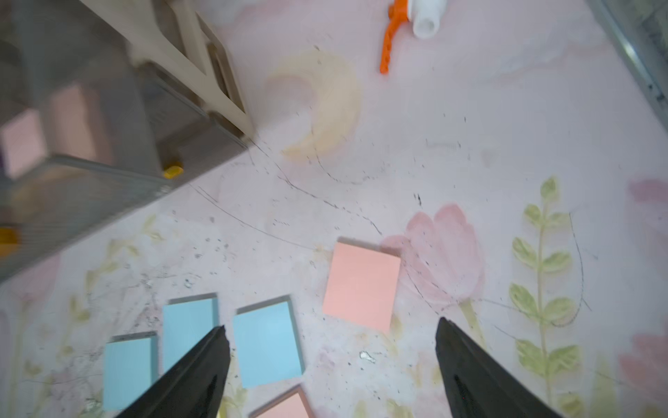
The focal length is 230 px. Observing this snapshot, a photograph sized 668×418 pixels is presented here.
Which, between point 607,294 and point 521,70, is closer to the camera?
point 607,294

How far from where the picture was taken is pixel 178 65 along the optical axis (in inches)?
8.02

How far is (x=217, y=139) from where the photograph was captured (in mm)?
277

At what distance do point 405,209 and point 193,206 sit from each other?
11.57 inches

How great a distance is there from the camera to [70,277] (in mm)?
366

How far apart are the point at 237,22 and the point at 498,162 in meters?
0.422

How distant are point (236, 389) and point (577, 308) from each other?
379mm

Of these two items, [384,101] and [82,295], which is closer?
[384,101]

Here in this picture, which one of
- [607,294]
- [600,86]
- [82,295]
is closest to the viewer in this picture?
[607,294]

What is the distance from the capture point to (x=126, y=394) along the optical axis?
30.4cm

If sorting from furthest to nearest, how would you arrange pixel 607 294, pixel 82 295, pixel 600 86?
pixel 82 295 > pixel 600 86 > pixel 607 294

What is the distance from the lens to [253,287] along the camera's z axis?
0.301 metres

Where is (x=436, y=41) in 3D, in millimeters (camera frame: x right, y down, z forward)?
(135, -194, 299)

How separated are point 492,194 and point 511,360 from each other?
0.157 m

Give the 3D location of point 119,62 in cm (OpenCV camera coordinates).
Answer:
(-15.6, -9.8, 17.2)

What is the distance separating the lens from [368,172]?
0.292 metres

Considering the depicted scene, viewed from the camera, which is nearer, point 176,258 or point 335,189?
point 335,189

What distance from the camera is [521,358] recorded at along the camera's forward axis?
232mm

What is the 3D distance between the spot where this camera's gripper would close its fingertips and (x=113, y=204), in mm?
159

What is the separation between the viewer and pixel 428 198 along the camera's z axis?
273 millimetres

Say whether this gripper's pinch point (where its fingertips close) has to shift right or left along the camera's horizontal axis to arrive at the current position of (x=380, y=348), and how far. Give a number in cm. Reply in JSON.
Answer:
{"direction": "right", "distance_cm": 5.5}

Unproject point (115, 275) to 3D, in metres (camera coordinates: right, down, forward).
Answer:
(-0.321, 0.099, 0.349)

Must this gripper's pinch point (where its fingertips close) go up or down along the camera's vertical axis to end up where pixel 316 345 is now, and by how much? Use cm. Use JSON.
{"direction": "down", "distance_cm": 10.4}

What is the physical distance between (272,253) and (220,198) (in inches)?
4.31

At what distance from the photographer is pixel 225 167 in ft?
1.106

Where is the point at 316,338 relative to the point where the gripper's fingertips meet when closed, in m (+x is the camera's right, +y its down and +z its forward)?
(-0.018, 0.097, 0.181)

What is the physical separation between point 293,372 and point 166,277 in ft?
0.707
